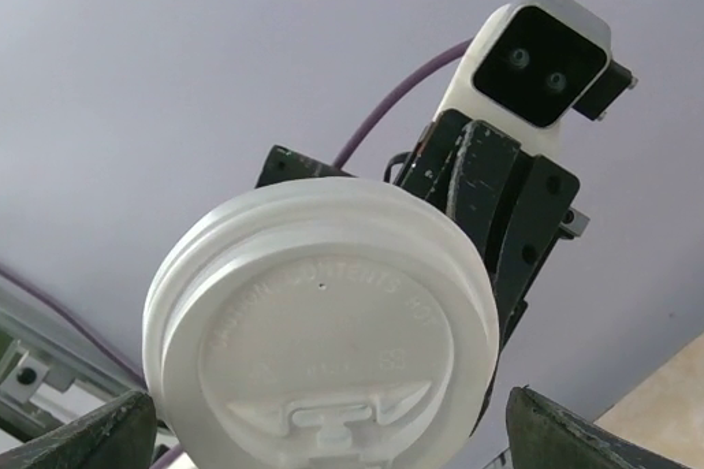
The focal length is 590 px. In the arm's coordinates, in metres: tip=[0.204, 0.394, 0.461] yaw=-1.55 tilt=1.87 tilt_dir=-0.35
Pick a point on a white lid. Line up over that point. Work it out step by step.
White lid: at (323, 322)
Where the gripper would land: (330, 401)
Error right in the image ≈ 0.017 m
Error up in the image ≈ -0.003 m
Image right, in the arm's axes = (cos(yaw), sin(yaw)) = (cos(-1.55), sin(-1.55)) = (0.021, -1.000)
Image up, in the arm's axes = (-sin(yaw), cos(yaw)) = (1.000, 0.021)
Move = error right · image right + error up · image up = 0.017 · (0.021, -1.000) + (-0.003) · (1.000, 0.021) = (-0.003, -0.017) m
Target = tip + move = (0.204, 0.394) + (-0.003, -0.017) = (0.201, 0.377) m
Distance to move = √((-0.003)² + (-0.017)²) = 0.017 m
Lined up before moving (within 0.02 m)? 0.017 < 0.02, so yes
